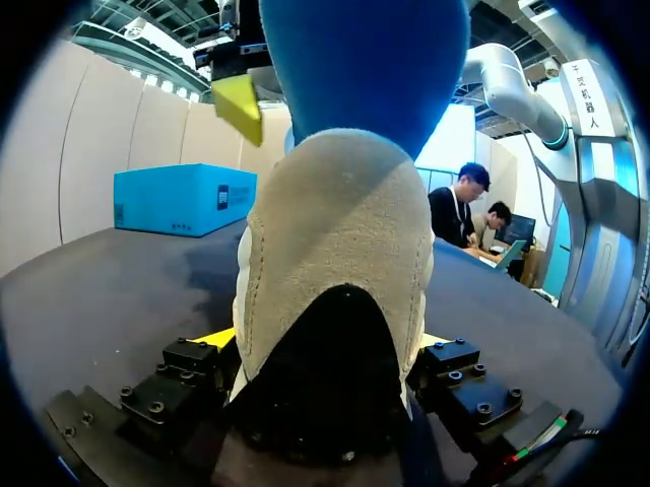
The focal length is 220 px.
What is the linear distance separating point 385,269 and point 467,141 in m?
1.894

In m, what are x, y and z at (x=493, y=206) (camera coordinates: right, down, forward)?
(1.540, -0.379, 1.468)

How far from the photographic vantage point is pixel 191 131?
6.250 feet

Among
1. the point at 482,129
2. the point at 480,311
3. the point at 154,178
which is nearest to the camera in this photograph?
the point at 480,311

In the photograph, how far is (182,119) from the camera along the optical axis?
174.1cm

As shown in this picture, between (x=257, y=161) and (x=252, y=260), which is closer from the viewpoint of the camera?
(x=252, y=260)

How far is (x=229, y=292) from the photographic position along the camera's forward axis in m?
0.196

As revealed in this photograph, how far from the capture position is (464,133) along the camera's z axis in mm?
1289

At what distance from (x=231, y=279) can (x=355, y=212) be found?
202 mm

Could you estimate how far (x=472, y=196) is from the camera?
1.119 m

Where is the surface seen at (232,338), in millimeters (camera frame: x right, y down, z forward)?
(-44, 44, 91)

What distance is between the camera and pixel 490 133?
6.469 feet

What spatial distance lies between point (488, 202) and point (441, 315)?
2.538 meters

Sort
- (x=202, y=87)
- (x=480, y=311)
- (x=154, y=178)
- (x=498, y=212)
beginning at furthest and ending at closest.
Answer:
(x=202, y=87), (x=498, y=212), (x=154, y=178), (x=480, y=311)

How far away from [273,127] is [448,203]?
2150 mm

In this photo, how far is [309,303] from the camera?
0.062 metres

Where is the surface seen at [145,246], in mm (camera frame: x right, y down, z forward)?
(-305, -4, 277)

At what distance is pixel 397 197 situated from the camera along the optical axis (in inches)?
2.46

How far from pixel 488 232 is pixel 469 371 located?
2.687m

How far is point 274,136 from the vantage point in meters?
2.308

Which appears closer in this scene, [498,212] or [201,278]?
[201,278]

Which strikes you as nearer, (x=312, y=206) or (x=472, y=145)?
(x=312, y=206)

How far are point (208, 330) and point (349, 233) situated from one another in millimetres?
136
